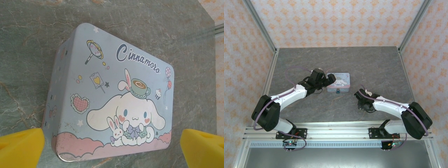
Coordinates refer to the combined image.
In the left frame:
Q: Let me know the length of the Cinnamoroll tin at (115, 87). Give it in mm.
A: 181
Q: Width of the Cinnamoroll tin at (115, 87) please. Give it in mm.
A: 127
Q: What's the distance to the Cinnamoroll tin at (115, 87) from the camera position, in mm?
A: 149
